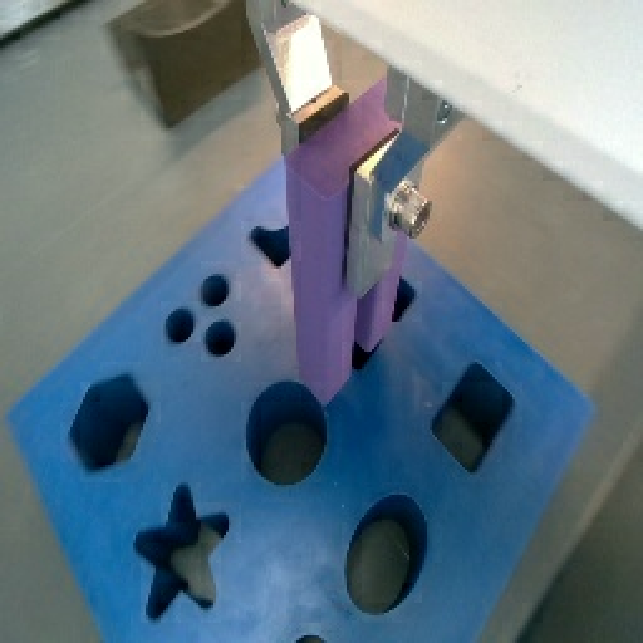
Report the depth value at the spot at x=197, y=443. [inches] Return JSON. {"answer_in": 8.1}
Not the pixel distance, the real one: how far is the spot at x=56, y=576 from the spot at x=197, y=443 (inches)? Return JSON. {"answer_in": 4.5}
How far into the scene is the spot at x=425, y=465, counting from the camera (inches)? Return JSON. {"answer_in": 7.8}
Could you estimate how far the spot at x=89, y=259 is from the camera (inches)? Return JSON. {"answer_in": 12.7}
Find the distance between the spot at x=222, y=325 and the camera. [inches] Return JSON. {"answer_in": 9.3}
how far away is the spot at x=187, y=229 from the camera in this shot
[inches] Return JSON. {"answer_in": 13.0}
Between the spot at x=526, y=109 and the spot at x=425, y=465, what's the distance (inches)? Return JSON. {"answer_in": 6.2}
